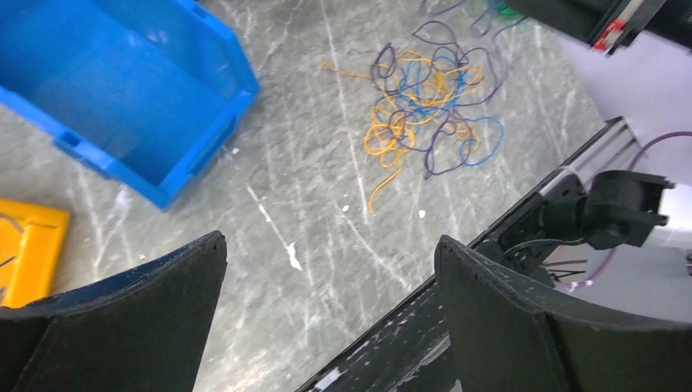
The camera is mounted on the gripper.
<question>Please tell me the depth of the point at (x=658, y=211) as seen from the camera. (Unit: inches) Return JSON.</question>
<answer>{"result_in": 15.1}</answer>
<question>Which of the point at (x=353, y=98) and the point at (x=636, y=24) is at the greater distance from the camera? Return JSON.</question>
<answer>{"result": "point at (x=353, y=98)"}</answer>
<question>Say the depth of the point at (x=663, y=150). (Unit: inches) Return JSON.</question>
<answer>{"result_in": 24.5}</answer>
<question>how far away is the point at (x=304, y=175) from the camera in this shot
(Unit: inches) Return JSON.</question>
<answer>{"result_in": 16.3}</answer>
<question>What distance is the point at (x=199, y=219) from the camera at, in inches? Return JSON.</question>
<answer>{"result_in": 14.5}</answer>
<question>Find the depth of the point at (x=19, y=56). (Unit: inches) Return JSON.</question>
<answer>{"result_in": 13.1}</answer>
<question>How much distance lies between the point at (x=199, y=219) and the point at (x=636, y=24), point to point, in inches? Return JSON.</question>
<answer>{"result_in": 15.6}</answer>
